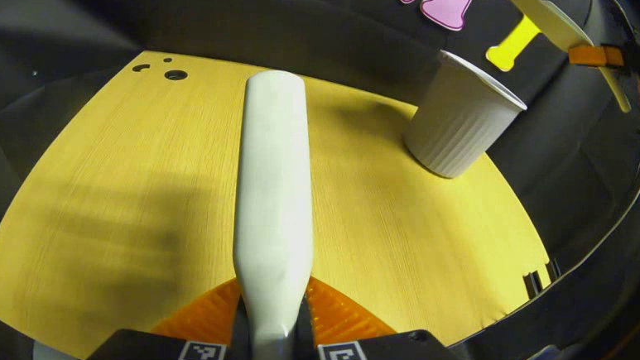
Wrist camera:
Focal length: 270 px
The depth of pixel [213, 204] is 0.317 meters.
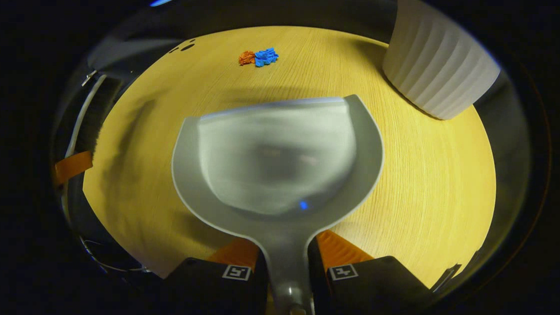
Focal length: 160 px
The depth of pixel [381, 195] is 0.141 meters.
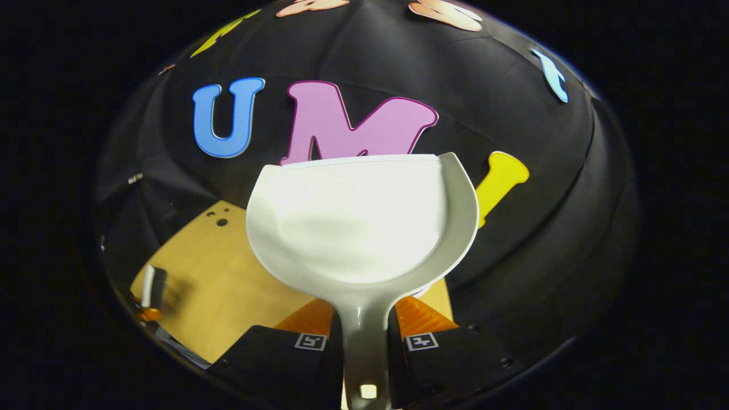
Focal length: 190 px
The depth of pixel [340, 263] is 0.153 meters.
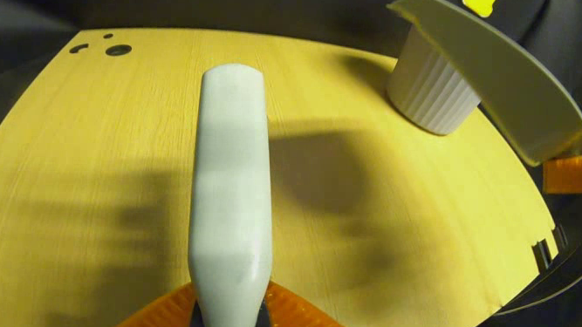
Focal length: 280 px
The depth of pixel [50, 274] is 0.162 meters.
